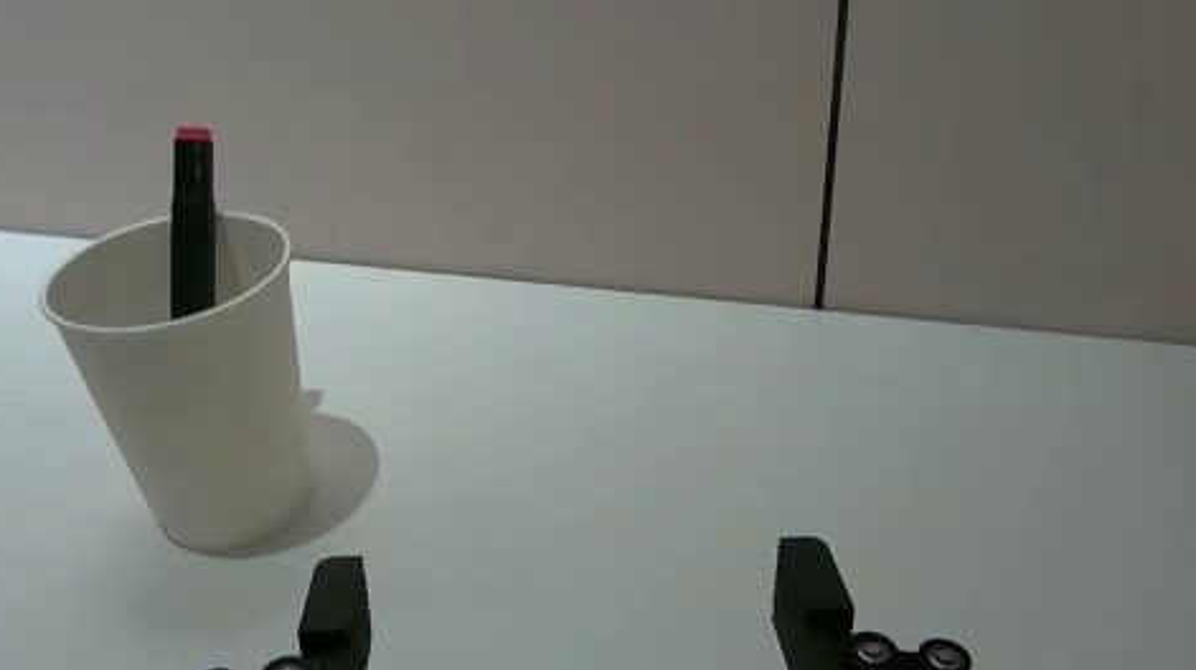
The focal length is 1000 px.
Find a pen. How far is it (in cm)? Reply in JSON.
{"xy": [194, 145], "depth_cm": 39.3}
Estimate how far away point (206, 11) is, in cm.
53.7
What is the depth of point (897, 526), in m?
0.397
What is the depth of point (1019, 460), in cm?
42.6
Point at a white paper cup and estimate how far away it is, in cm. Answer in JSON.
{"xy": [201, 404], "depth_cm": 35.3}
